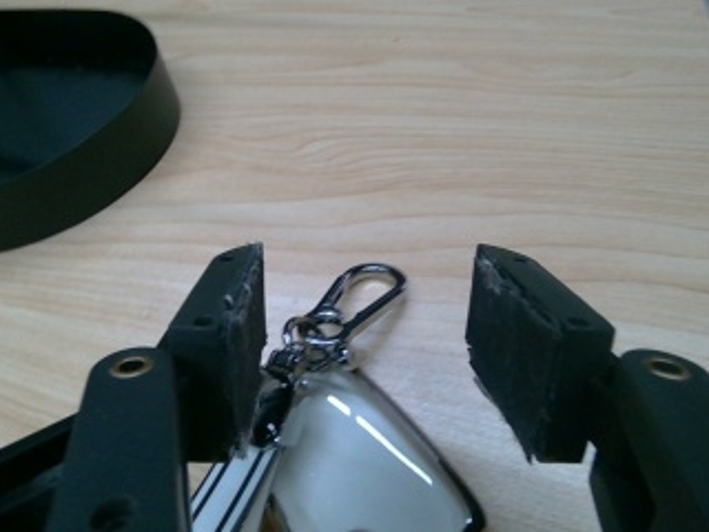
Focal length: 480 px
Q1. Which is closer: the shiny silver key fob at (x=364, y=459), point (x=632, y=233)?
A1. the shiny silver key fob at (x=364, y=459)

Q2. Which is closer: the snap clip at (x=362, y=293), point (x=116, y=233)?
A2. the snap clip at (x=362, y=293)

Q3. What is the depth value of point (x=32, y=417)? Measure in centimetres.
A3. roughly 14 cm

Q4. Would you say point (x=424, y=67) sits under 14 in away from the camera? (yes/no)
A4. yes

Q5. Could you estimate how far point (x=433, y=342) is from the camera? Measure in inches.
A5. roughly 6 in

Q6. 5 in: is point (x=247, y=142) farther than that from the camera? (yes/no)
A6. yes

